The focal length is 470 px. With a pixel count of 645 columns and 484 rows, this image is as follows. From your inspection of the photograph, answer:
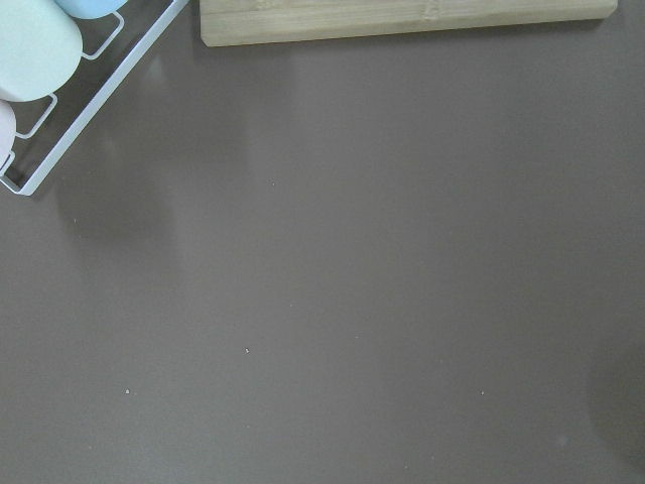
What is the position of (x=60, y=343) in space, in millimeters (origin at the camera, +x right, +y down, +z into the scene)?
(-205, 77, 366)

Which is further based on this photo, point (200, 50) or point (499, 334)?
point (200, 50)

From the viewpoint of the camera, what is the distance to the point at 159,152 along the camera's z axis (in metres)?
0.378

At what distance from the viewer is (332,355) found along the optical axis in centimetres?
35.7

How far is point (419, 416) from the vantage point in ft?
1.160

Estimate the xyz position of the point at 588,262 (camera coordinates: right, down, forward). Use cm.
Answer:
(20.4, 1.4, 36.1)

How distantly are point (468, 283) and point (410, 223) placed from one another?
0.064 meters

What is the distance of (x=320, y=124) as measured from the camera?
0.373 meters

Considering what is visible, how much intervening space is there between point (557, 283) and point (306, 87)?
9.83 inches

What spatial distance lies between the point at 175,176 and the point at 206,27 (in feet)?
0.397

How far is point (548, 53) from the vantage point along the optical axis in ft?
1.226

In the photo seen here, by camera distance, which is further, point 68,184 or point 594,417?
point 68,184

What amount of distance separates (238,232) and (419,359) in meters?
0.171

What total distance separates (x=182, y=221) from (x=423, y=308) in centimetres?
20.0

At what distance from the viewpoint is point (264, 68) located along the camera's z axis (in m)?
0.380

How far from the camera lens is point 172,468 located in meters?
0.354

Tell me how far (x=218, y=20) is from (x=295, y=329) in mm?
249

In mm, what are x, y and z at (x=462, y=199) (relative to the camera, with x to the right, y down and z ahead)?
(108, -36, 365)

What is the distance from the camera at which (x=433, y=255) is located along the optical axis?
0.362 m

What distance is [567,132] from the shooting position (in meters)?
0.368
